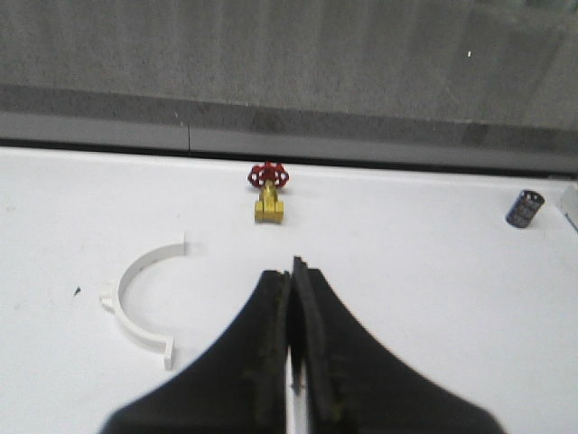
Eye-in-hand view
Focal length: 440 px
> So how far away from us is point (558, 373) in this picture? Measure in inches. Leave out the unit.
16.6
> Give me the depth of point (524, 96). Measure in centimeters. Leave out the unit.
61.8
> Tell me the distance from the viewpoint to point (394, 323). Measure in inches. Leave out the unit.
17.6
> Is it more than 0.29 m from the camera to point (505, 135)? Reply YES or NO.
YES.
